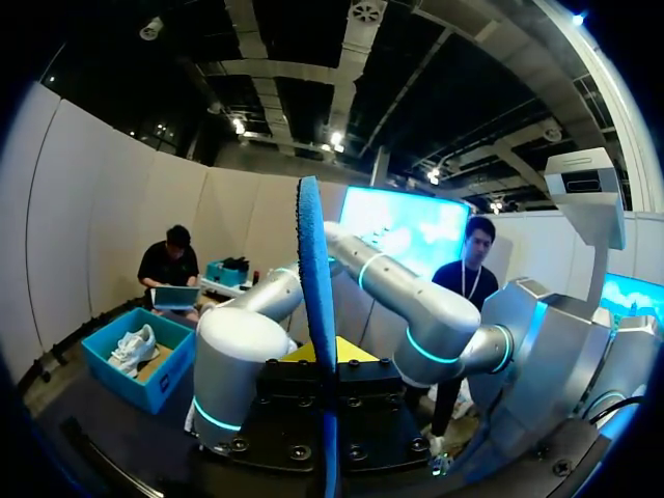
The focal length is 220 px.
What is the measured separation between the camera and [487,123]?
3.06m

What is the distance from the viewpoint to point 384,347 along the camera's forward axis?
2222 mm

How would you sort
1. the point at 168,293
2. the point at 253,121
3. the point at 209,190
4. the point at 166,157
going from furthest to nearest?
the point at 253,121 > the point at 209,190 > the point at 166,157 > the point at 168,293

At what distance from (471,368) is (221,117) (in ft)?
23.82

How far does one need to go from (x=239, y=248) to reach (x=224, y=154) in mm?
5675

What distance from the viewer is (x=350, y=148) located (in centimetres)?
583.4

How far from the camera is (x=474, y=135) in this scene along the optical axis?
11.754ft

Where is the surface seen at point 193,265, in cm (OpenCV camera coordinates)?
(-129.0, 10.4, 178.2)

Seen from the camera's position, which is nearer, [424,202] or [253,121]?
[424,202]

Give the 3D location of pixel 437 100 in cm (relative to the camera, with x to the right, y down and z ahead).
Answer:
(208.0, -299.4, 311.3)

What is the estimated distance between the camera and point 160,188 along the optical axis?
1879mm

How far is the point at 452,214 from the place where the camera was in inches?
54.10

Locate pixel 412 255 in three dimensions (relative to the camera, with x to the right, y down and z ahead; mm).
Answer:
(615, 13, 1567)

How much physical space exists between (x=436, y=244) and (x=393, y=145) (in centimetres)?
468.8

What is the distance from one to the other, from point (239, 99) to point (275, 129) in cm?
145.3

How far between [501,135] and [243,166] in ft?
23.73

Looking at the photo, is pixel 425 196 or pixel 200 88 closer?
pixel 425 196

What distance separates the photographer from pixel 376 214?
1.73 m

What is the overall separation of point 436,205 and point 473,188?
566.3 centimetres

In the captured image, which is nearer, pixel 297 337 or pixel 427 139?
pixel 297 337

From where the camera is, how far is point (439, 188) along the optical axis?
19.993 feet

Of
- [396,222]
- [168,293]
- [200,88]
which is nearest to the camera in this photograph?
[168,293]

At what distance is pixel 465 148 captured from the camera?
4.18 meters
